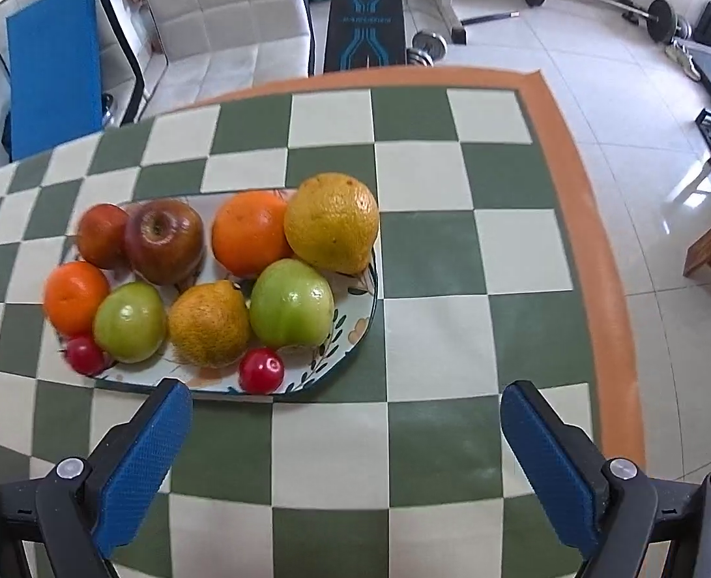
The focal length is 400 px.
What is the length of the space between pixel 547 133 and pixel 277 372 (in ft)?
1.09

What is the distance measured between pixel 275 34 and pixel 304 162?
2.422ft

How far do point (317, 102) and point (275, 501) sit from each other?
356mm

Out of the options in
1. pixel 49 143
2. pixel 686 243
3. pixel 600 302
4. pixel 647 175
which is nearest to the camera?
pixel 600 302

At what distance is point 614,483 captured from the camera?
0.07 metres

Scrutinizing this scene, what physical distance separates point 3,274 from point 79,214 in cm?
12.7

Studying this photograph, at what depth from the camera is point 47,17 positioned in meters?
0.58

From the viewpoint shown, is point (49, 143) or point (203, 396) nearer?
point (203, 396)

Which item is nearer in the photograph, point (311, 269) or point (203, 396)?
point (311, 269)

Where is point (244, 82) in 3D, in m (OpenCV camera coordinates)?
(-0.254, -0.473, 0.814)

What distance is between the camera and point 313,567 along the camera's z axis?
227 millimetres

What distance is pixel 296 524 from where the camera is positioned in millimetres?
239

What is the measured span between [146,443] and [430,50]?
1597 mm

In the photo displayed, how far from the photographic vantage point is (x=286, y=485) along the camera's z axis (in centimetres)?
25.0

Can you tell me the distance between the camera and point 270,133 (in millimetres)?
359

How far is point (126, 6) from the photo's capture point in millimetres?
1270

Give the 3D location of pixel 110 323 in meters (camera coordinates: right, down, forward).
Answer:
(-0.169, 0.026, 0.241)

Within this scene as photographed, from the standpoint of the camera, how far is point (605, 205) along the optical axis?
3.713 feet

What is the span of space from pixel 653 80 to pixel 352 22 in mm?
1512

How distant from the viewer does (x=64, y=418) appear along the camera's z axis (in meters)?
0.27

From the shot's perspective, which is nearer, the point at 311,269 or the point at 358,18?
the point at 311,269

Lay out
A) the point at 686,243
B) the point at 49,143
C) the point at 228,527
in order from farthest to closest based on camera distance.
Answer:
the point at 686,243 → the point at 49,143 → the point at 228,527

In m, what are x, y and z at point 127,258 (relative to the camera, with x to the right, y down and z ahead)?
(-0.167, -0.021, 0.261)
